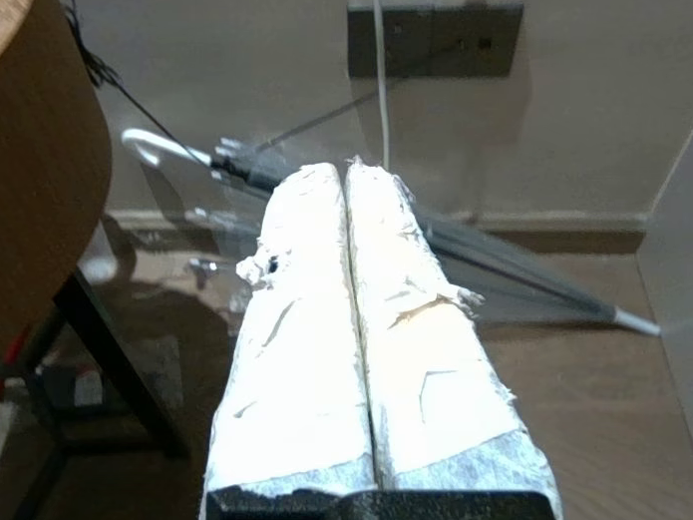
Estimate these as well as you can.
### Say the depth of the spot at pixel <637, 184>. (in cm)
~84.1 cm

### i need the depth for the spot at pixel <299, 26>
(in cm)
~64.8 cm

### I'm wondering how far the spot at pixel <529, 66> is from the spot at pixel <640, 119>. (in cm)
~15.7 cm

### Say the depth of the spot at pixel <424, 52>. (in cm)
~67.0 cm

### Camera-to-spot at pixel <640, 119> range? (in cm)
~74.7 cm

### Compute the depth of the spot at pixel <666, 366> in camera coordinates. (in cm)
~83.8 cm

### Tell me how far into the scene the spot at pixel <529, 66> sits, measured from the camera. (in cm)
~68.7 cm

